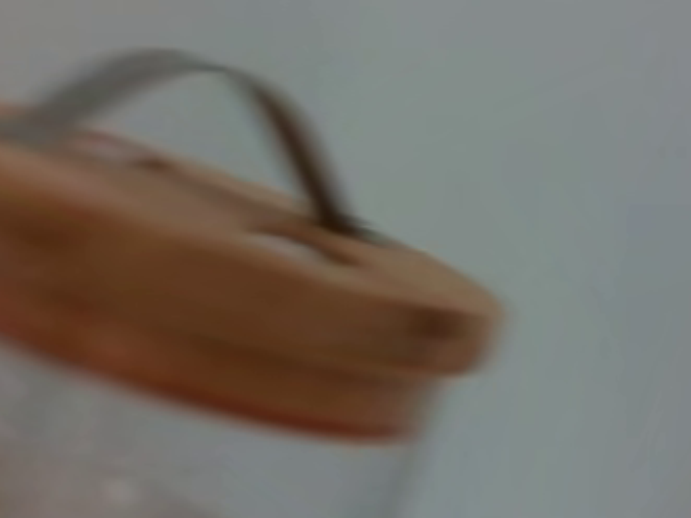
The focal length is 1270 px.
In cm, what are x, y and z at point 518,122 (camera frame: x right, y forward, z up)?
(8.0, 59.2, 6.4)

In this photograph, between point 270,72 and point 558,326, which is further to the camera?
point 558,326

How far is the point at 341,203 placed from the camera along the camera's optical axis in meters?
0.537

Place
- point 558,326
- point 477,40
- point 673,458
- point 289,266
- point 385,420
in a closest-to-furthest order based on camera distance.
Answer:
point 289,266
point 385,420
point 477,40
point 558,326
point 673,458

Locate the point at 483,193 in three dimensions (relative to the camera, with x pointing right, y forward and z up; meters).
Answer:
(0.064, 0.595, 0.031)

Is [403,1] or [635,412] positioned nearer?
[403,1]

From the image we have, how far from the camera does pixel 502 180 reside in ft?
1.971

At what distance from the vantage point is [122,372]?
0.754ft

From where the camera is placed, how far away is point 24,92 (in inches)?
16.47

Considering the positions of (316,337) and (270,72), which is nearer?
(316,337)

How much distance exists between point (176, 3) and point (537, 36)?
19.9cm

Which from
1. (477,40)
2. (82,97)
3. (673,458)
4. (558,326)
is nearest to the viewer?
(82,97)

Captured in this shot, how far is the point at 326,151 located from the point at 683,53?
0.233 metres

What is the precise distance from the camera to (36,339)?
0.755 feet

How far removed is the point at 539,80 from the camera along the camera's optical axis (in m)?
0.591

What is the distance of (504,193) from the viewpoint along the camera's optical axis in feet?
1.986

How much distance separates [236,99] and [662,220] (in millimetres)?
315

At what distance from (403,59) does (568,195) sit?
152mm

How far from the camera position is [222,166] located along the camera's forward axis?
493 millimetres

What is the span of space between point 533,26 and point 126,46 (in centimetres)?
21.2

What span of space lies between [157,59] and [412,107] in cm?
13.7

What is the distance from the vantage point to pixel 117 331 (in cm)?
22.6

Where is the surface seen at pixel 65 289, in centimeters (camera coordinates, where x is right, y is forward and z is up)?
(-4.9, 22.3, -0.5)
